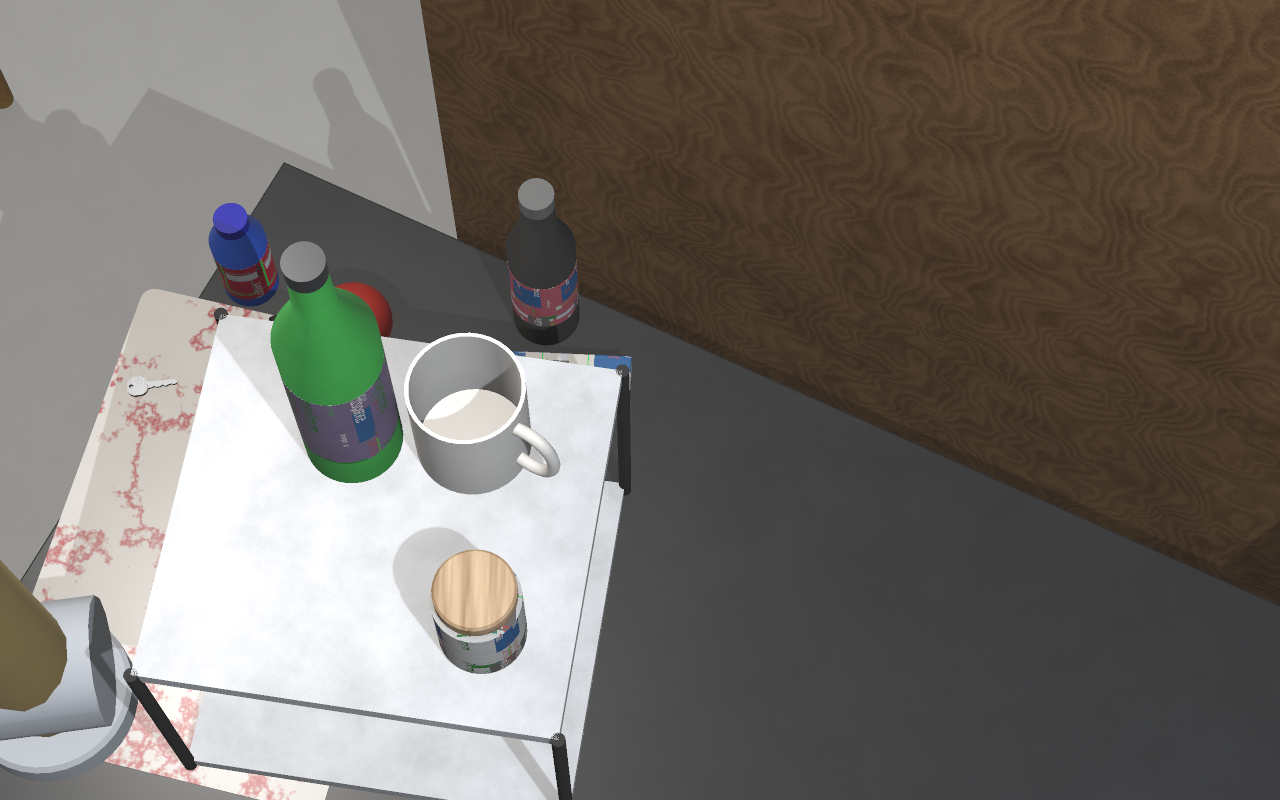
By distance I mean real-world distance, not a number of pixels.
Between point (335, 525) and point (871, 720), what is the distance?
0.51 m

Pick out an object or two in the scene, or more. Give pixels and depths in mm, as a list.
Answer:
- jar (478, 611): 1684 mm
- bottle (243, 256): 2095 mm

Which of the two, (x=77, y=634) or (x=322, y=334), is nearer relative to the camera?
(x=322, y=334)

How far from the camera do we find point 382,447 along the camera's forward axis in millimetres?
1797

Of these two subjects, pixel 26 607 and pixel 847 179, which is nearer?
pixel 26 607

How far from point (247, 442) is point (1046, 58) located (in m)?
0.74

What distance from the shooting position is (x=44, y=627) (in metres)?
1.82

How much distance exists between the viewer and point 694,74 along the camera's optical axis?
7.558ft

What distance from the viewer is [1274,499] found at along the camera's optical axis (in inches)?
98.72

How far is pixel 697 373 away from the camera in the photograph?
7.056 ft

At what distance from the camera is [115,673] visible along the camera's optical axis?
2.00 meters

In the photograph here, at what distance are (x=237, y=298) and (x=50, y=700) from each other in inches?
17.23

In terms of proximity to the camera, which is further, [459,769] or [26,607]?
[459,769]

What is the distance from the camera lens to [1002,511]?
2097mm

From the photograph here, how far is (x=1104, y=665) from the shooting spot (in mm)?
2041

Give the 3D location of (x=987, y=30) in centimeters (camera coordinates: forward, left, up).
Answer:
(201.2, -29.2, 31.1)

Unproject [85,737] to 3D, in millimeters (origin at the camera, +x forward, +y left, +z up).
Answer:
(1980, 459, -280)

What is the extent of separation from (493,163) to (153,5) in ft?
2.48
